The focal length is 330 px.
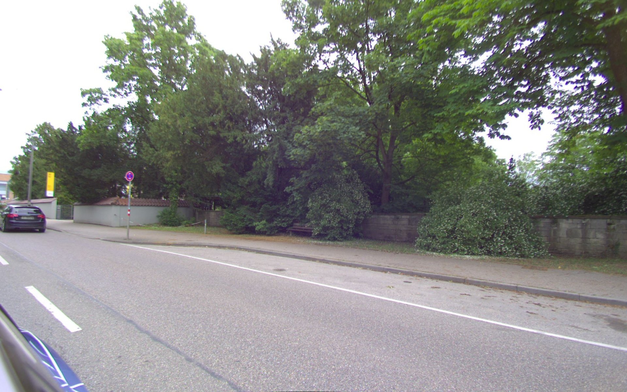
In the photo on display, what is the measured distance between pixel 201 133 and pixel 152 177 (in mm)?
9884

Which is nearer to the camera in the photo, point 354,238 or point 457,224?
point 457,224

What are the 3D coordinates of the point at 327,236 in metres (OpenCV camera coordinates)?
(0.92, 2.00, 16.27)

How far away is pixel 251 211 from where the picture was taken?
1778 centimetres

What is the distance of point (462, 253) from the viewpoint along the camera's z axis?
34.6ft

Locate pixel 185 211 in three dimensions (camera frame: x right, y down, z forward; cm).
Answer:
(-999, 132, 2648)

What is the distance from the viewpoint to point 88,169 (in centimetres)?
2382

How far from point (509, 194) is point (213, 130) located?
42.7ft

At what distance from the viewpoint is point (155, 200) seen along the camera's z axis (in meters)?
26.0

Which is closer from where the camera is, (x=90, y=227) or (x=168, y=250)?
(x=168, y=250)

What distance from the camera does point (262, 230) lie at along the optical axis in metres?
16.6

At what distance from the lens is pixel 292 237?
16.5 m

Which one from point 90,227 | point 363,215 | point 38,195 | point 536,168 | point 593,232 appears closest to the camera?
point 593,232

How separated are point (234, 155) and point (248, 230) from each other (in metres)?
4.17

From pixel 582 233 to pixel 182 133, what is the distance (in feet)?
52.8

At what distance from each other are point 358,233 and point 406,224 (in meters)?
2.19

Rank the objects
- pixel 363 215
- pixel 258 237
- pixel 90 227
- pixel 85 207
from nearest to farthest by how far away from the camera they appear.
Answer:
pixel 363 215
pixel 258 237
pixel 90 227
pixel 85 207

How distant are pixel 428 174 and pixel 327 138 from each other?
8.09 m

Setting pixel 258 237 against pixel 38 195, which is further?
pixel 38 195

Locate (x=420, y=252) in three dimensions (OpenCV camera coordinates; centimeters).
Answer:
(386, 192, 1124)

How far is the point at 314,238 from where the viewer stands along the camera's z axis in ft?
51.5

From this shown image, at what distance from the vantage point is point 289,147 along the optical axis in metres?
14.4

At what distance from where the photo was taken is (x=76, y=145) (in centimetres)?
2236
